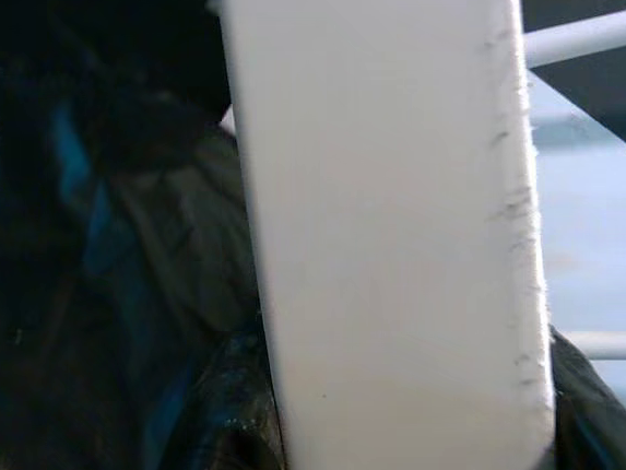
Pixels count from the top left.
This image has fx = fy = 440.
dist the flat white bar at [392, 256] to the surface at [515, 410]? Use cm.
2.7 centimeters.
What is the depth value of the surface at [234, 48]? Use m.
0.062 meters.
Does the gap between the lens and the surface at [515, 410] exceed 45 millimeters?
Yep.
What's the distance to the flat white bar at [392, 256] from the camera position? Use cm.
6.0 centimeters.
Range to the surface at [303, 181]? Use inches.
2.3 inches.
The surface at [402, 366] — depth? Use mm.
60 millimeters.
